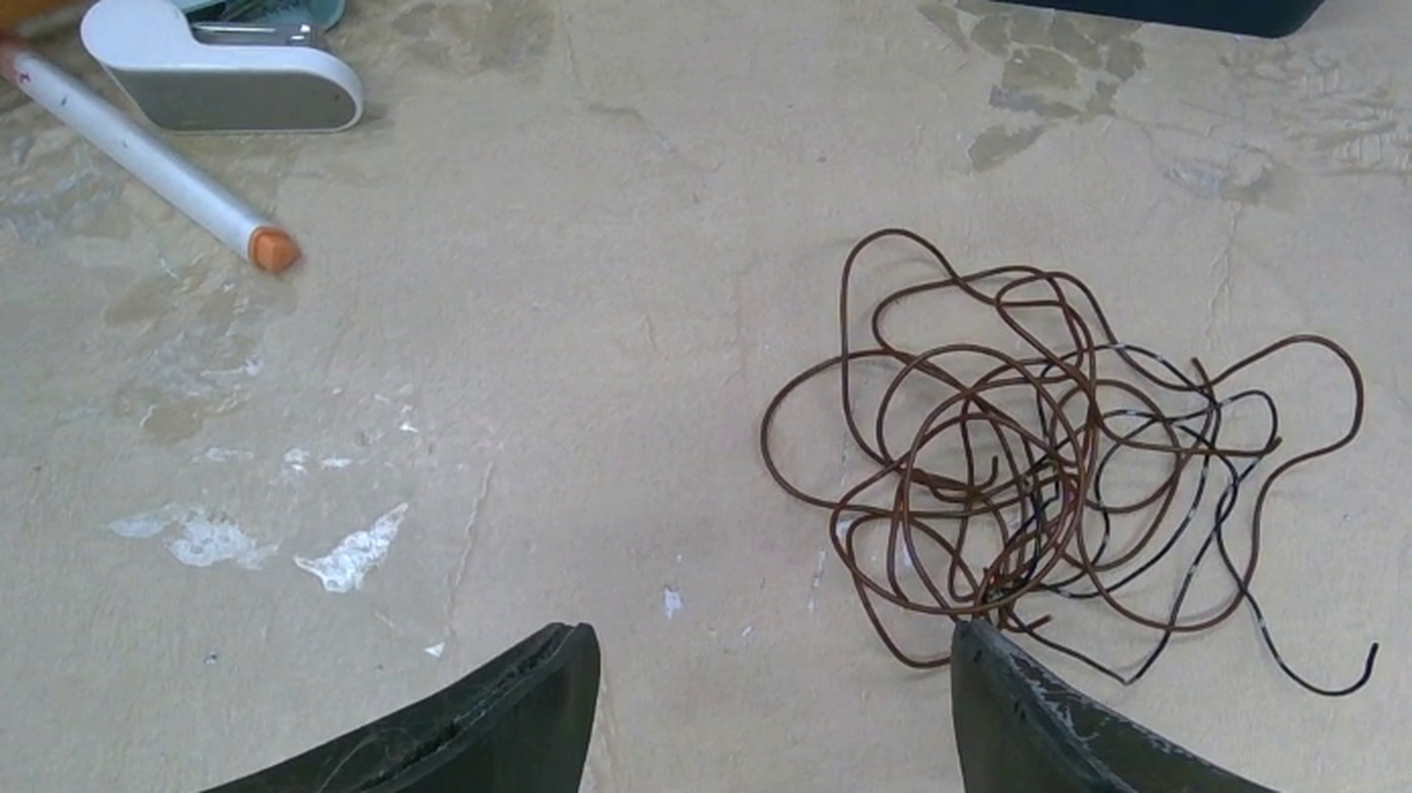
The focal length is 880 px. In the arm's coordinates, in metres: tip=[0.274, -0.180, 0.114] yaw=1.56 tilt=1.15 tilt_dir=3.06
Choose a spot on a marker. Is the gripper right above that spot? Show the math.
Marker: pixel (147, 142)
Going straight down, the gripper lands at: (729, 696)
Gap right in the picture ≈ -0.172 m
Gap up in the picture ≈ 0.150 m
Picture right, in the arm's axes = (cos(yaw), sin(yaw)) = (cos(1.56), sin(1.56)) = (0.011, 1.000)
Picture up, in the arm's axes = (-sin(yaw), cos(yaw)) = (-1.000, 0.011)
Move = gap right × picture right + gap up × picture up = -0.172 × (0.011, 1.000) + 0.150 × (-1.000, 0.011) = (-0.152, -0.170) m
Goal = tip + move = (0.274, -0.180) + (-0.152, -0.170) = (0.122, -0.350) m
Distance to move = √((-0.152)² + (-0.170)²) = 0.228 m
Lined up (within 0.02 m)? 0.228 ≥ 0.02, so no
